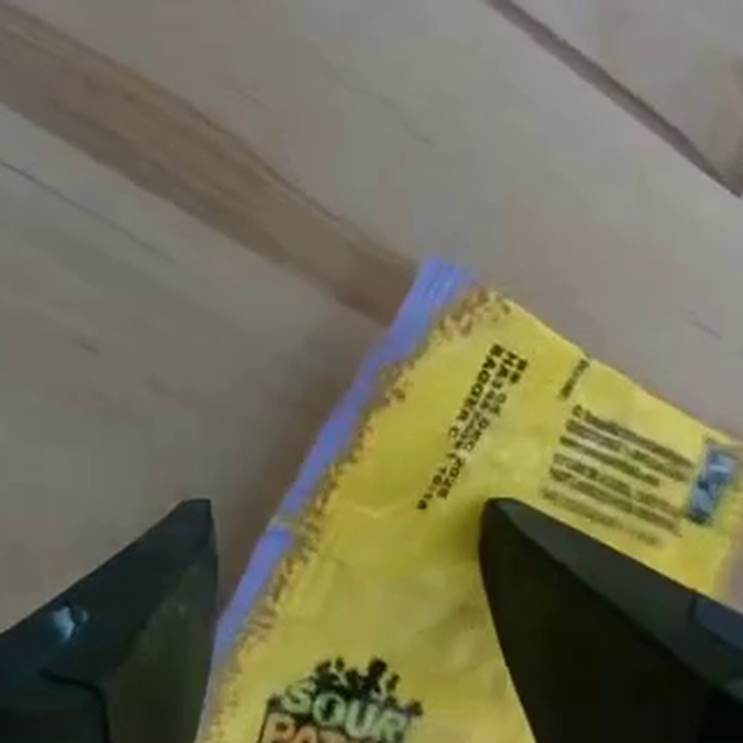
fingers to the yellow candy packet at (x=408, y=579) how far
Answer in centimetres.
The fingertips are 0.8 centimetres from the yellow candy packet at (x=408, y=579).

